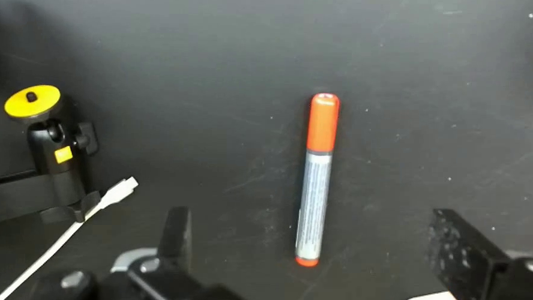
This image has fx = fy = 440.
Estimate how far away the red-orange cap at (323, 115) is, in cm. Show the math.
Actual size ≈ 3.8 cm
Opposite edges: (320, 151), (326, 94)
Size in the image = √((326 - 320)² + (151 - 94)²) = 57 px
Distance = focal length × actual size / size in the image = 440 × 3.8 / 57 = 29.3 cm
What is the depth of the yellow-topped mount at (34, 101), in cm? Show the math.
Actual size ≈ 3.4 cm
Opposite edges: (4, 110), (60, 94)
Size in the image = √((60 - 4)² + (110 - 94)²) = 58 px
Distance = focal length × actual size / size in the image = 440 × 3.4 / 58 = 25.8 cm
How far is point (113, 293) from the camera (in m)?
0.113
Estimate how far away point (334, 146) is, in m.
0.313
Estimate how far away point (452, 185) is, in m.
0.320
